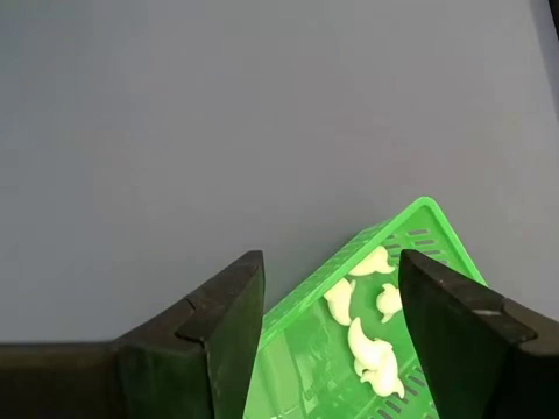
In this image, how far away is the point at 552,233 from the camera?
0.958ft

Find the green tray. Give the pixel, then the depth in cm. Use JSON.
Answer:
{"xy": [437, 238], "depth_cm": 19.5}

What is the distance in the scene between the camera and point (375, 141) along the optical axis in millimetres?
247

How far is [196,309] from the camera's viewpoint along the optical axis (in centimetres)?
7.2

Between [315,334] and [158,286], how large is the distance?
0.092m

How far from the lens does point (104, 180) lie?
194 mm

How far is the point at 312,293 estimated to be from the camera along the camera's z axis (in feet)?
0.538

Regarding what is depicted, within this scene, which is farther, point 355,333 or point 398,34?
point 398,34

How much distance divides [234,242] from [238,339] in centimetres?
13.5

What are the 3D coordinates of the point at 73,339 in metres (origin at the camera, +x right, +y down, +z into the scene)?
(-0.098, 0.062, 0.184)

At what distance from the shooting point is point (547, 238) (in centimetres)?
29.0

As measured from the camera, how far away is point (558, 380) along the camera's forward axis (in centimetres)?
4.8

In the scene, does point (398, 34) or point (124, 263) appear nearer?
point (124, 263)

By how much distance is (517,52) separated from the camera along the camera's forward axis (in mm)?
295

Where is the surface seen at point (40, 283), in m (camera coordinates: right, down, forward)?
(-0.113, 0.035, 0.181)

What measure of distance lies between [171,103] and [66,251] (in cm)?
9.3

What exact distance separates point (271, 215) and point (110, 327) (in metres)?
0.101

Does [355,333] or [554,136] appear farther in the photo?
[554,136]
